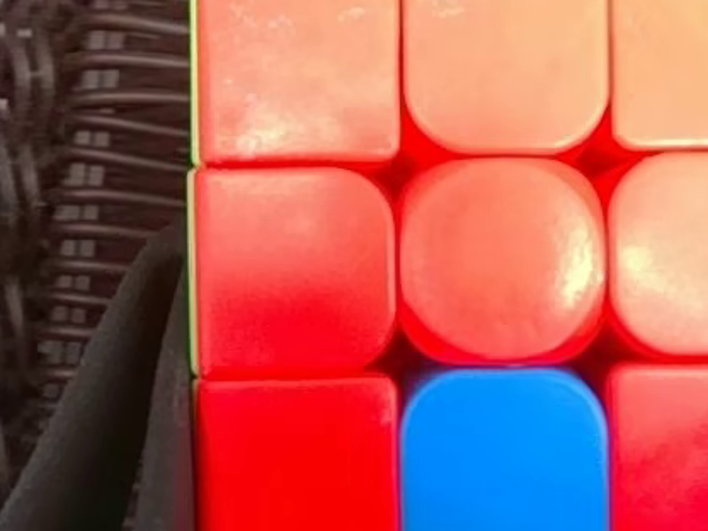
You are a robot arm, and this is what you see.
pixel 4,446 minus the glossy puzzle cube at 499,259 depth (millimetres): 73
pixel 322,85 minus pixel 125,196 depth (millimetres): -76
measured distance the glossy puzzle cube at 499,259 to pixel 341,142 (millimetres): 19
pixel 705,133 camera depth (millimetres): 105
